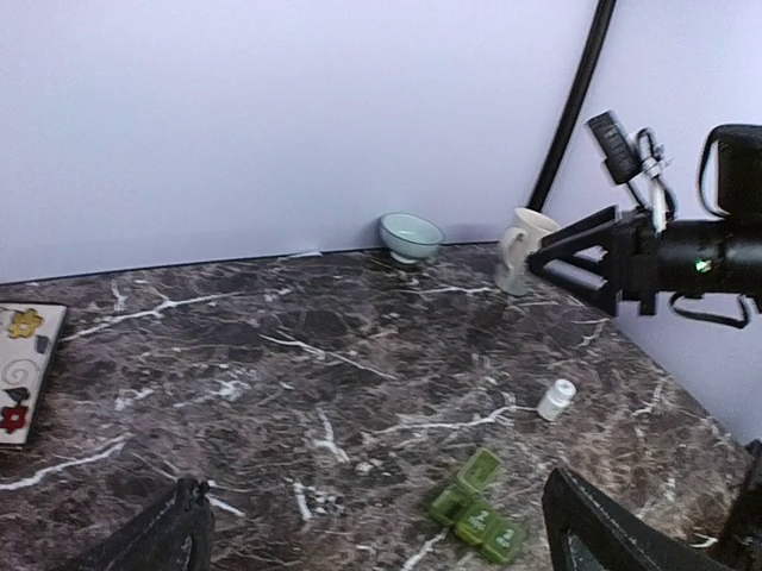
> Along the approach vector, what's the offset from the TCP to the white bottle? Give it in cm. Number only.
29.1
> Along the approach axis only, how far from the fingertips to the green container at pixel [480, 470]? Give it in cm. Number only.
18.5
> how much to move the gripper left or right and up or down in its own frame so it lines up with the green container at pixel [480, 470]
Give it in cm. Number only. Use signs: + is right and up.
9.9, -21.0
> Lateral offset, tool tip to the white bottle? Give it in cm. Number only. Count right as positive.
22.3
